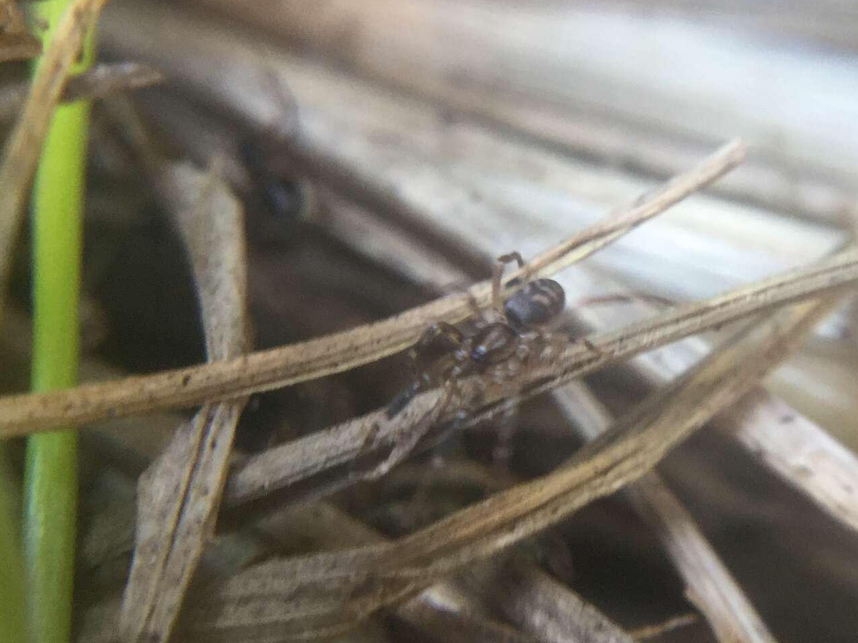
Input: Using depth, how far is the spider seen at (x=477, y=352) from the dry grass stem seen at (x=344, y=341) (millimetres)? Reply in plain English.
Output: Taking depth into account, the spider seen at (x=477, y=352) and the dry grass stem seen at (x=344, y=341) are 3 mm apart.
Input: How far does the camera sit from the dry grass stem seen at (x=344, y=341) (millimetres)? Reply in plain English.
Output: Looking through the camera, the dry grass stem seen at (x=344, y=341) is about 19 mm away.
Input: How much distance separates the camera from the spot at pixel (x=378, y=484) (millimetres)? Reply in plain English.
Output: From the lens, the spot at pixel (x=378, y=484) is about 19 mm away.
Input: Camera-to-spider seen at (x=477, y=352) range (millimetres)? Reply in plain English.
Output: The camera's distance to the spider seen at (x=477, y=352) comes out to 20 mm.
